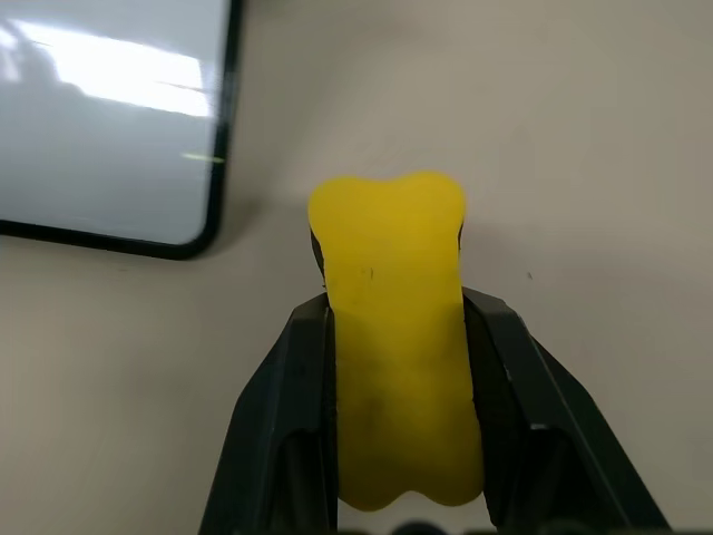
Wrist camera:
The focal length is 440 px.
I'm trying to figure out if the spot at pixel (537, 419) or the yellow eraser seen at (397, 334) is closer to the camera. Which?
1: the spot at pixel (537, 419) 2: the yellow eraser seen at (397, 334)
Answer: 1
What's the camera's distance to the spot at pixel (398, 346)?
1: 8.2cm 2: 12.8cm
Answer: 1
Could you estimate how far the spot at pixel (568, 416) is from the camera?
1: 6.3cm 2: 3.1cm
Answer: 1
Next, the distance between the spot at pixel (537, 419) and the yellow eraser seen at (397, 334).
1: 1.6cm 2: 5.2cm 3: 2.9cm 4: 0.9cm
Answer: 3
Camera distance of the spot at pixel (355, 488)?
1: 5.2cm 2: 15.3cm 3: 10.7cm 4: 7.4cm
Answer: 4
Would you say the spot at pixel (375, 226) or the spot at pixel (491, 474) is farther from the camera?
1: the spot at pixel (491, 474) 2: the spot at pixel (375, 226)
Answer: 2
